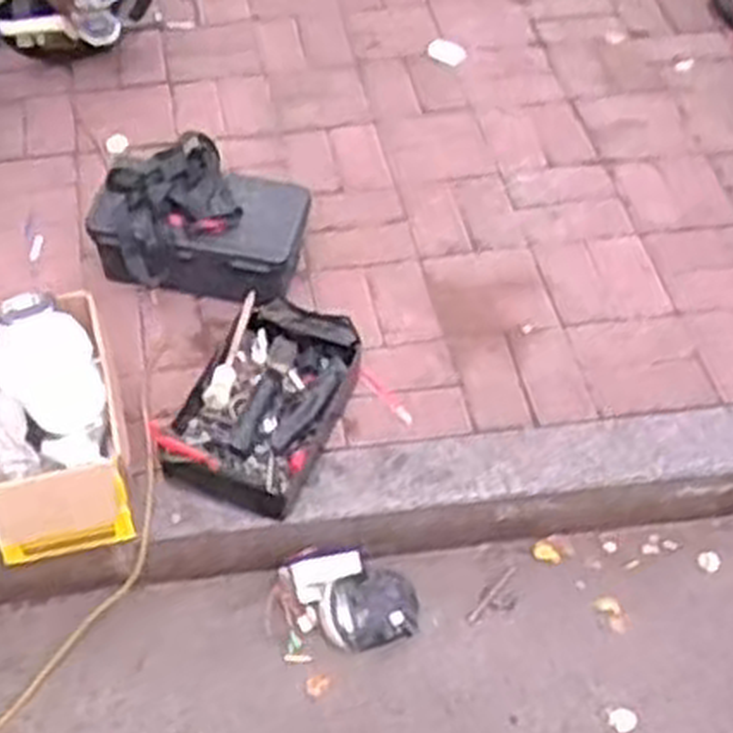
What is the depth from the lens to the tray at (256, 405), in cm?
172.9
